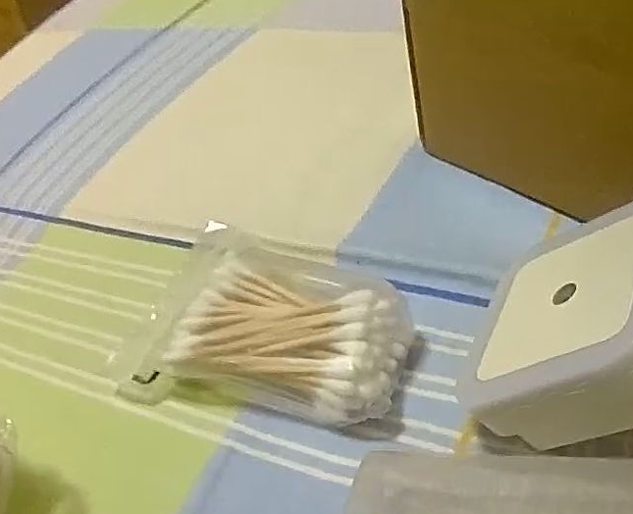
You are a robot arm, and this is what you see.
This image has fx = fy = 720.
1. Which is farther away in this picture, the point at 117,291 or the desk at 124,496?
point at 117,291
2. Which is farther away in this picture, the point at 150,50 or the point at 207,165?
point at 150,50
3. Which is farther away in this picture, the point at 215,315 or the point at 515,512?
point at 215,315
4. Determine the distance from the point at 268,173 to the desk at 124,496. Use centimeters. A rough figure will do.
15
